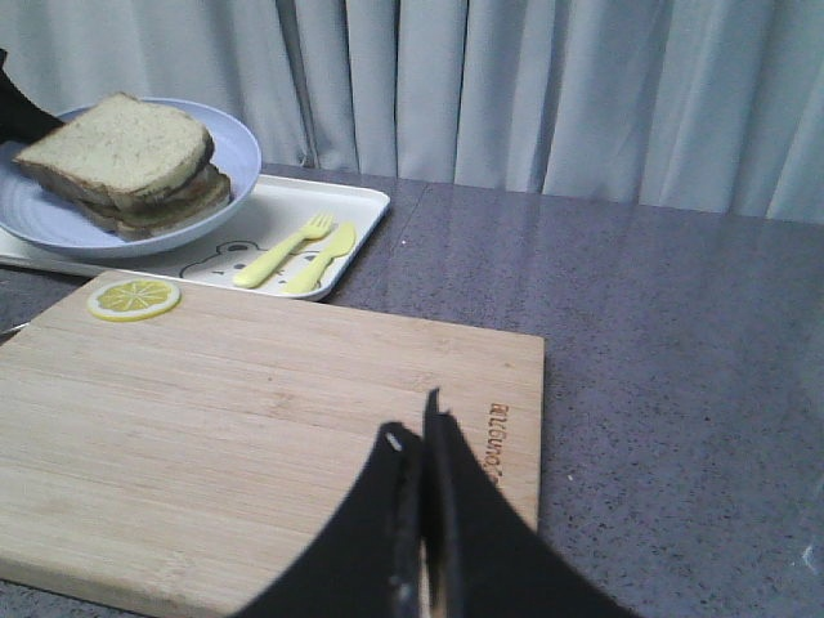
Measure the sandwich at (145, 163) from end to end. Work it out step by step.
Physical span ≈ 12.2 cm
Edges: (77, 206), (204, 127)
Span in pixels = sqrt((204 - 77)^2 + (206 - 127)^2) = 150 px
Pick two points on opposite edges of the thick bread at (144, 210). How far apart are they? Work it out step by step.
Physical span ≈ 11.2 cm
Edges: (95, 224), (229, 187)
Span in pixels = sqrt((229 - 95)^2 + (224 - 187)^2) = 139 px
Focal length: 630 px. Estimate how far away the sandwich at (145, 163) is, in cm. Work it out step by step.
Distance from the camera = focal length * physical span / span in pixels = 630 * 12.2 / 150 = 51.2 cm
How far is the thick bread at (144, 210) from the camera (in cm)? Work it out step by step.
Distance from the camera = focal length * physical span / span in pixels = 630 * 11.2 / 139 = 50.8 cm
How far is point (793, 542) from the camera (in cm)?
31.1
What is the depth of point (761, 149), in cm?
70.6
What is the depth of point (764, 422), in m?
0.395
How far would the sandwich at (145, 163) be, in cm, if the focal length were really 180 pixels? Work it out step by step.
Distance from the camera = focal length * physical span / span in pixels = 180 * 12.2 / 150 = 14.6 cm
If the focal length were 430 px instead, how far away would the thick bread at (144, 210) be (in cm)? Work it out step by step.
Distance from the camera = focal length * physical span / span in pixels = 430 * 11.2 / 139 = 34.6 cm
